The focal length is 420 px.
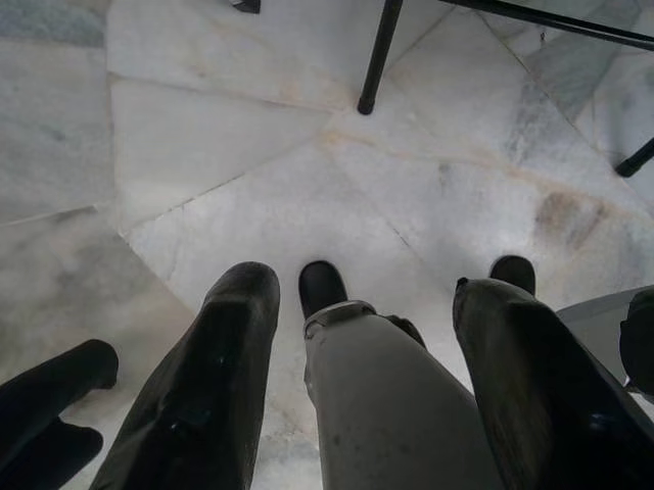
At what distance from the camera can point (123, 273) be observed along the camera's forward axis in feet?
2.123

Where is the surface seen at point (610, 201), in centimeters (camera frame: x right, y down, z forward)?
(45.2, -6.9, 66.8)

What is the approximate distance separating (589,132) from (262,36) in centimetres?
53.9

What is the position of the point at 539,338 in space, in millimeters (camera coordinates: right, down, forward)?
(35, 16, 70)

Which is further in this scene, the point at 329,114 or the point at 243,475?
the point at 329,114

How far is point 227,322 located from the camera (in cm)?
7.0

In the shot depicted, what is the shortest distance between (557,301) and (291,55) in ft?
1.876

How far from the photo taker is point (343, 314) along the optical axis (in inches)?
11.34

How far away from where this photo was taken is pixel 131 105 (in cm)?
63.4

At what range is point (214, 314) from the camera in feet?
0.235

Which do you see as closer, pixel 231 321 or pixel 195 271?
pixel 231 321

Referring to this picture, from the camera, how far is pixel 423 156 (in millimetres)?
658

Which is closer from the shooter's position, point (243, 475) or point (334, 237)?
point (243, 475)

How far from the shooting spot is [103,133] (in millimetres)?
635

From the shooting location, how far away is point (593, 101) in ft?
2.182

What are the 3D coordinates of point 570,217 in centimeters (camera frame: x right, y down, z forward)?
(38.6, -4.2, 66.6)

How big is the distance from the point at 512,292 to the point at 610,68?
77.5 centimetres

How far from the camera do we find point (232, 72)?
63.4 centimetres

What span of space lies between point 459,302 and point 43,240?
716 mm

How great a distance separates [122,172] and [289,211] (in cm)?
26.6

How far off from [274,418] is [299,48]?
1.880 feet
